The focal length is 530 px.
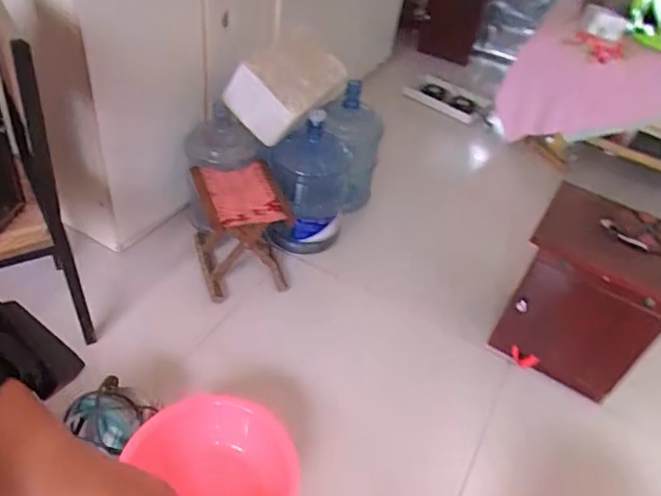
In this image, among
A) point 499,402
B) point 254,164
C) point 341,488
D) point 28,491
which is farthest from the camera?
point 254,164

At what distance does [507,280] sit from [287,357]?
2.247ft

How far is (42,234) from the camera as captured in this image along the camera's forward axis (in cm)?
122.4

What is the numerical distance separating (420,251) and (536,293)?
1.611 ft

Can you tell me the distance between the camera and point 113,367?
1.520m

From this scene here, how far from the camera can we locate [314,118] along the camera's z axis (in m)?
1.536

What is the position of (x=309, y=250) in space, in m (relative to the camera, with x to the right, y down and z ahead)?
(-0.071, 0.007, 1.743)

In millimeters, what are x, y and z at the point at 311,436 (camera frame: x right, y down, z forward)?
(-52, 512, 1447)

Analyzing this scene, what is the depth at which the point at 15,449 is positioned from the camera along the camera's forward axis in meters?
0.308

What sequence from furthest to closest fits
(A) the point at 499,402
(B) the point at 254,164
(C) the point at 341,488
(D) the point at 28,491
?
1. (B) the point at 254,164
2. (A) the point at 499,402
3. (C) the point at 341,488
4. (D) the point at 28,491

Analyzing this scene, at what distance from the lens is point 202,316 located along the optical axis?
161.9 centimetres

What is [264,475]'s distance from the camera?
1224mm

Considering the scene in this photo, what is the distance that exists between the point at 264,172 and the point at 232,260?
302 millimetres

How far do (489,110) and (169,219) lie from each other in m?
1.494

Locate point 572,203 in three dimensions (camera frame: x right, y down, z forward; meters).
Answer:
(0.621, -0.114, 1.389)

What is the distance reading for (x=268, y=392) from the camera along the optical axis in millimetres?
1528

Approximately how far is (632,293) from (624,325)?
0.490 ft

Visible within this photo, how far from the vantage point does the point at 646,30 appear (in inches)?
78.22

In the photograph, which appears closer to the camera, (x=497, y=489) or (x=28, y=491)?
(x=28, y=491)

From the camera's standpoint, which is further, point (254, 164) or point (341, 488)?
point (254, 164)

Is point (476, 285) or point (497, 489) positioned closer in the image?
point (497, 489)

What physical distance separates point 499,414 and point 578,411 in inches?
8.35

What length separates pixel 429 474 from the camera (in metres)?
1.376
